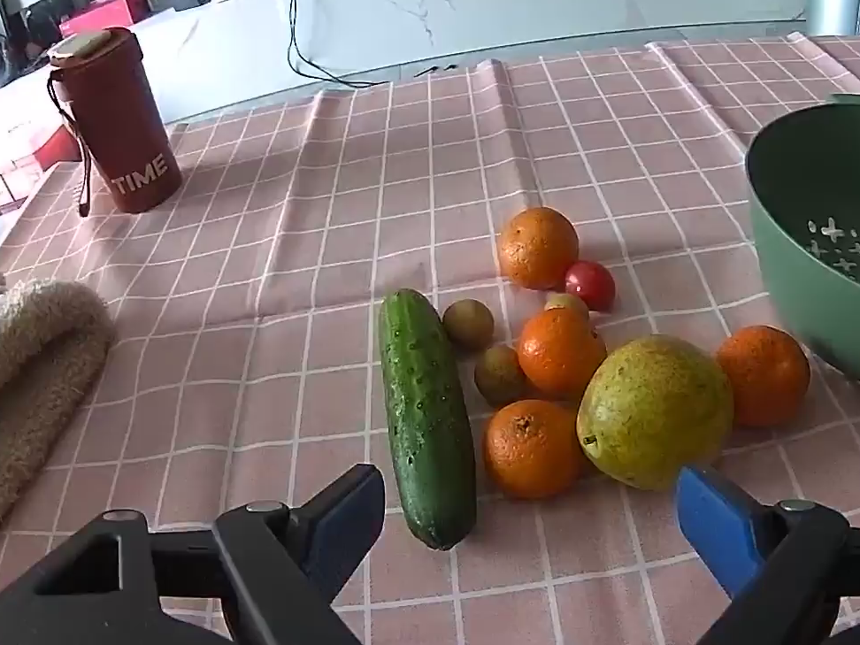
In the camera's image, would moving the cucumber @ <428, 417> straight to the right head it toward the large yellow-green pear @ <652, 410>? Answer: yes
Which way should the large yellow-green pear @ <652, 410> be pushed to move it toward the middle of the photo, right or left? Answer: left
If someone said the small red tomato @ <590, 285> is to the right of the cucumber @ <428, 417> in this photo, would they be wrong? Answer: no
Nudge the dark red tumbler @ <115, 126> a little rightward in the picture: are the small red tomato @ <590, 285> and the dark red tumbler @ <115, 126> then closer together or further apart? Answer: closer together
